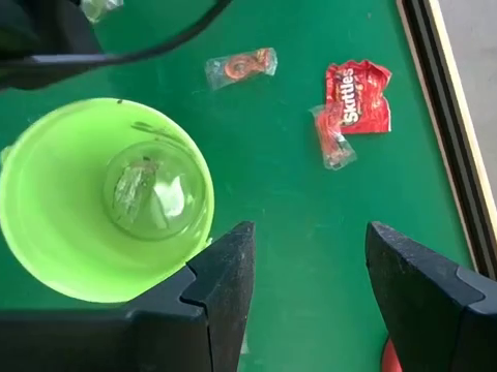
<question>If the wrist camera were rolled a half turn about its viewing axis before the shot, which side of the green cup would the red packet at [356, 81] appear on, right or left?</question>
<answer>left</answer>
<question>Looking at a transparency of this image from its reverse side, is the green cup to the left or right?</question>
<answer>right</answer>
